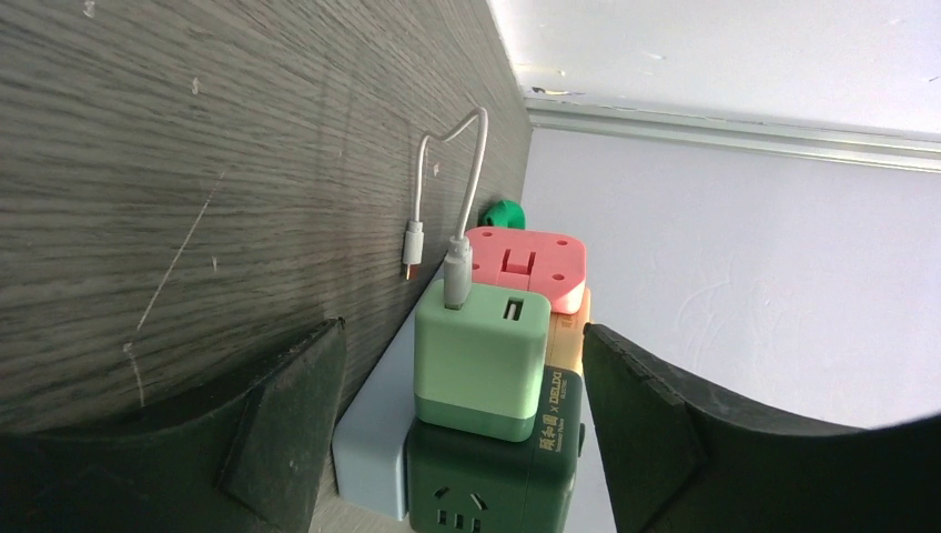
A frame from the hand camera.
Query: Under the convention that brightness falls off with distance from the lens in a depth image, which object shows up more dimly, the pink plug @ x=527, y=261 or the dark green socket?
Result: the pink plug
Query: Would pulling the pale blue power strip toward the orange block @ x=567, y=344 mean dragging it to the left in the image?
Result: no
